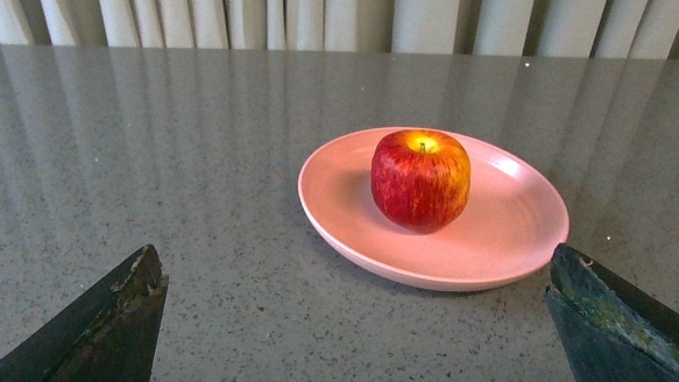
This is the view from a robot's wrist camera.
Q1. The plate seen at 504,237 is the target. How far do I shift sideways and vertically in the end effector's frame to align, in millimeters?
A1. right 135 and down 150

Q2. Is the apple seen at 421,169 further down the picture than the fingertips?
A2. no

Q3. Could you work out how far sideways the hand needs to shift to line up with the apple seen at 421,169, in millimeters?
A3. right 66

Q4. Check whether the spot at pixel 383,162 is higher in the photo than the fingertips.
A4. yes

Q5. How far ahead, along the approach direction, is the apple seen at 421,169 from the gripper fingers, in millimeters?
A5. 179

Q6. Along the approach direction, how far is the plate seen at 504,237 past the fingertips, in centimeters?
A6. 18.2

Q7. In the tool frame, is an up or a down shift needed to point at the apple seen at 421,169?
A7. down

